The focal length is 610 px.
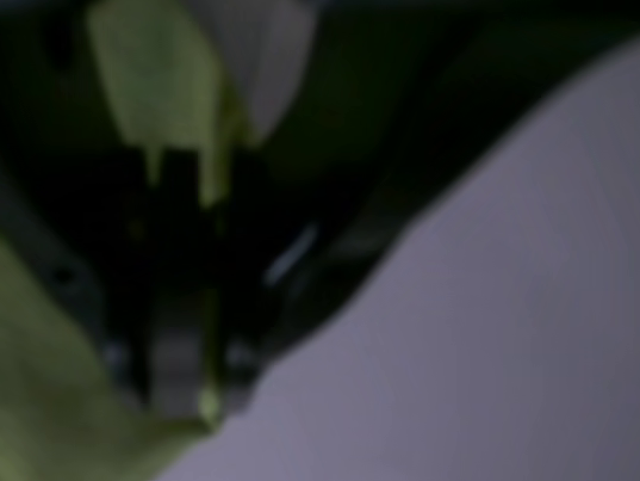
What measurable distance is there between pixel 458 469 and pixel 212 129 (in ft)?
0.323

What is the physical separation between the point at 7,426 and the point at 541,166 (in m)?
0.133

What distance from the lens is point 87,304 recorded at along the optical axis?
86mm

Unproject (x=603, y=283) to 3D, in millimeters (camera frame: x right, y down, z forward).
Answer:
(61, 11, 155)

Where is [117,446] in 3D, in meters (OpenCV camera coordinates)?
(-0.046, 0.048, 0.133)

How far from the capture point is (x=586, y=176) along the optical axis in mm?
152

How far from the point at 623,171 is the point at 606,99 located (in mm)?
16

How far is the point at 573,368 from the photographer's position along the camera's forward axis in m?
0.155

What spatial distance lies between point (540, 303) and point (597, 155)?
3.3cm

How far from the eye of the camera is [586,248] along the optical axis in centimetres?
15.4

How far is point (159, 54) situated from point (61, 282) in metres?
0.063

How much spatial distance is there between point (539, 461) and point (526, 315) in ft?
0.114

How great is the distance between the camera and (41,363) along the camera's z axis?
13.0 centimetres

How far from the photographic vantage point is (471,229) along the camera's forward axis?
0.149 meters

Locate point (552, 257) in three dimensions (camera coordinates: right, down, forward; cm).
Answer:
(5.0, 0.5, 15.3)

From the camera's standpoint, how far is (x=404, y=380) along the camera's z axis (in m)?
0.149

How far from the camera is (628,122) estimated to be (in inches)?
6.02

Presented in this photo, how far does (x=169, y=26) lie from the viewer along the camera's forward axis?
12.8 cm
